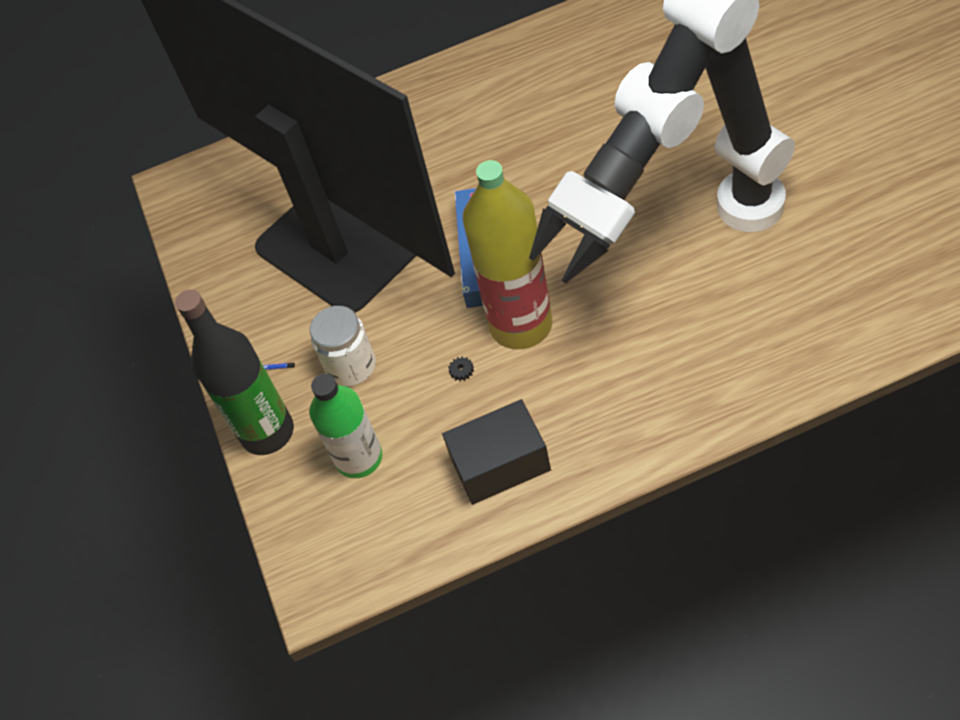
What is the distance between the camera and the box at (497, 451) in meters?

1.44 meters

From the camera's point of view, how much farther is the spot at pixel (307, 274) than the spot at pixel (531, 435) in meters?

0.26 meters

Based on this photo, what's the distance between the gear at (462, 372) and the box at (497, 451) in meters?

0.17 meters

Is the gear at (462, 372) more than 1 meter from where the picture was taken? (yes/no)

Yes

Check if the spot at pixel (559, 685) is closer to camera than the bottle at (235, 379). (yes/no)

No

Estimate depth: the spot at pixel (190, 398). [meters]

2.55 meters

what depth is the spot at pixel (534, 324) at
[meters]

1.56 meters

